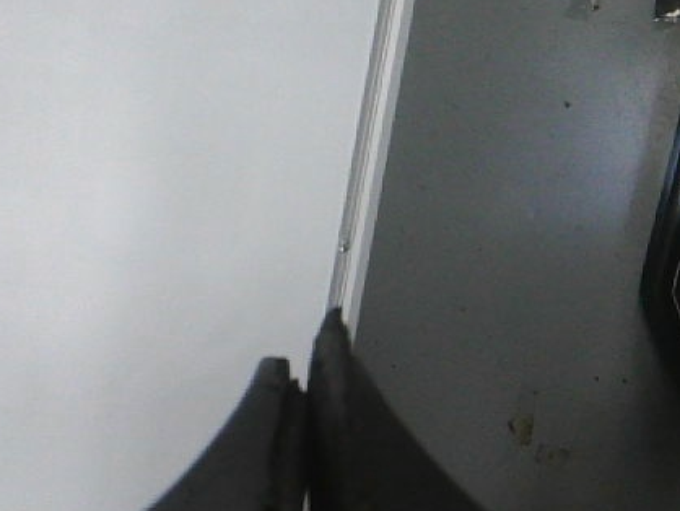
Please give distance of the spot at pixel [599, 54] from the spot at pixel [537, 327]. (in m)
0.317m
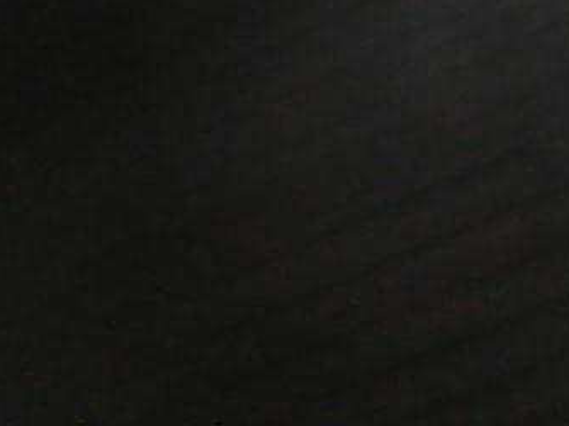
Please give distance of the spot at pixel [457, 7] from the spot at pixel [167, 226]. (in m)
0.012m
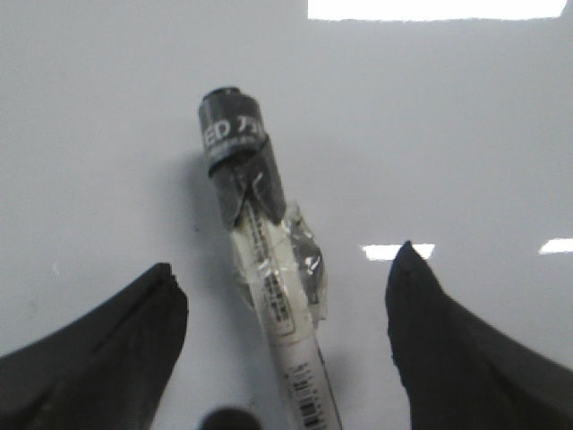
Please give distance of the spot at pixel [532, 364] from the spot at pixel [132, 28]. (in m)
0.164m
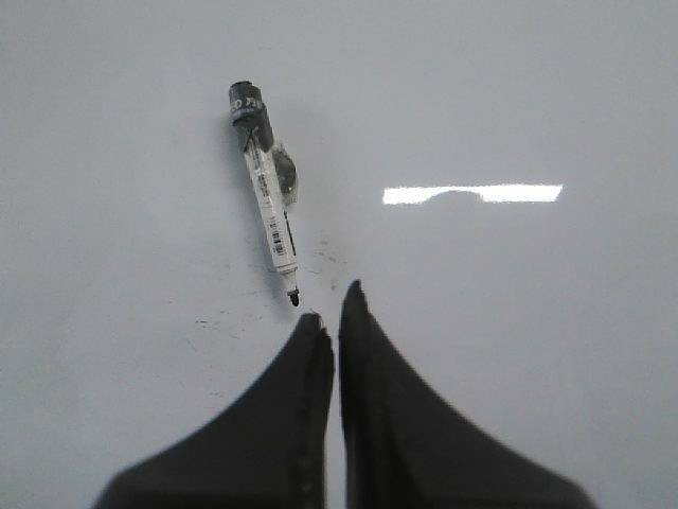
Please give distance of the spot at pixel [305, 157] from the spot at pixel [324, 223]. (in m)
0.044m
